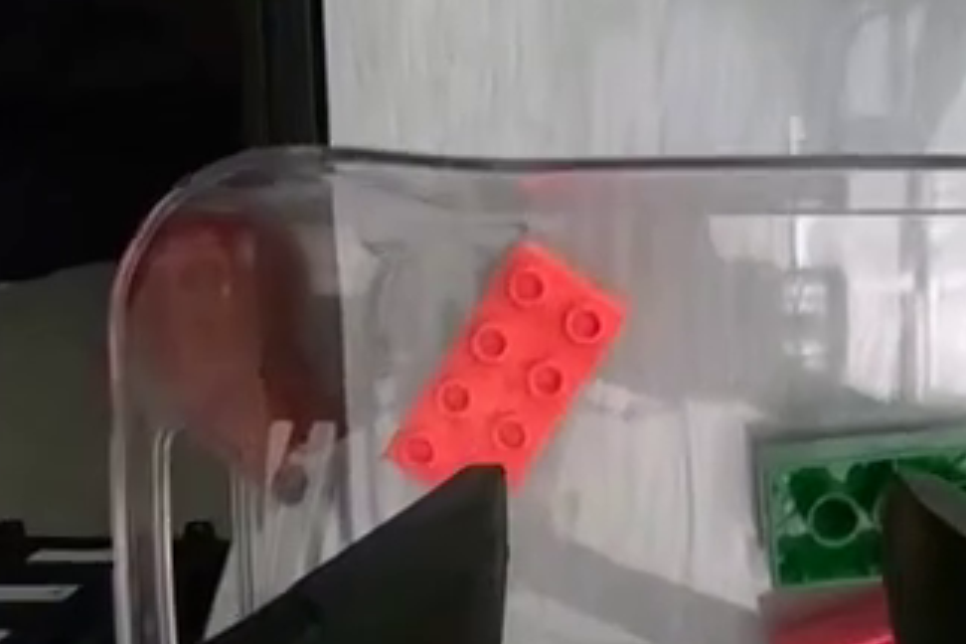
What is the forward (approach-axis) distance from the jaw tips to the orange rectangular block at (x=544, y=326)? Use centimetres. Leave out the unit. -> 13
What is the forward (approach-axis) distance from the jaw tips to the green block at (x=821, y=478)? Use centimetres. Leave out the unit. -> 12
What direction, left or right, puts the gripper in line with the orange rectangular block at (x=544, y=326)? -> left
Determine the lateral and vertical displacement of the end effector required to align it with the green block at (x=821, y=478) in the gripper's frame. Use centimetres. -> 4 to the right, 6 down
